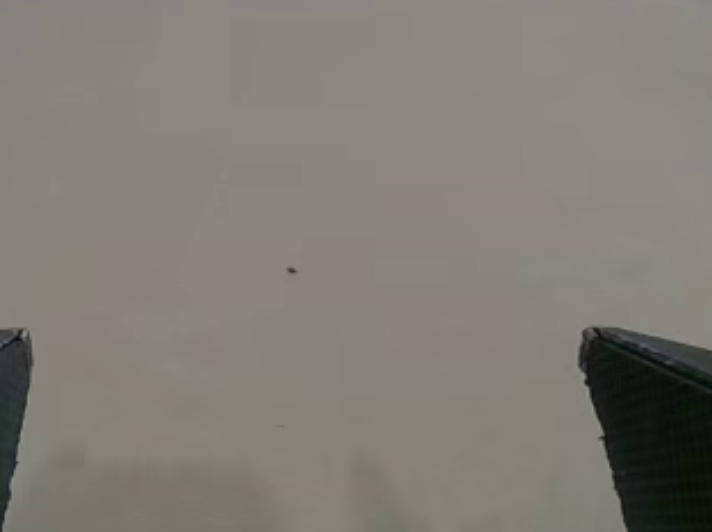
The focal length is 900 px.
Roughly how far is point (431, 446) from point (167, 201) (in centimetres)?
13.6

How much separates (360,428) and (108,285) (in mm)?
89

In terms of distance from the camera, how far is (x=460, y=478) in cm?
21.7

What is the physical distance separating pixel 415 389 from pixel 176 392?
0.063 metres

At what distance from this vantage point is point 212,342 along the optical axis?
0.246 meters

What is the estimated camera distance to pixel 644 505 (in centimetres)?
9.4

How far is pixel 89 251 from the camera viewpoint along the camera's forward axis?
10.80 inches

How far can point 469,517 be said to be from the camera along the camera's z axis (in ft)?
0.677

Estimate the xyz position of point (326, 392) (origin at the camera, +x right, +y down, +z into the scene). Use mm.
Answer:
(-8, 33, 236)

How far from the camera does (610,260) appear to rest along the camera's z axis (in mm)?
319

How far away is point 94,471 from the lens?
0.651 feet

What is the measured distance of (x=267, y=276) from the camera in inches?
10.97

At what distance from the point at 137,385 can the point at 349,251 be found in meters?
0.096

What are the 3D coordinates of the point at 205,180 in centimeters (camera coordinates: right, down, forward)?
(-5.5, -3.1, 32.5)

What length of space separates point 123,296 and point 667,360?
0.193 metres

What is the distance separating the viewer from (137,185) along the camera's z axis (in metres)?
0.315

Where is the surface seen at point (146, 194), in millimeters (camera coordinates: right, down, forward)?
(-74, -25, 311)
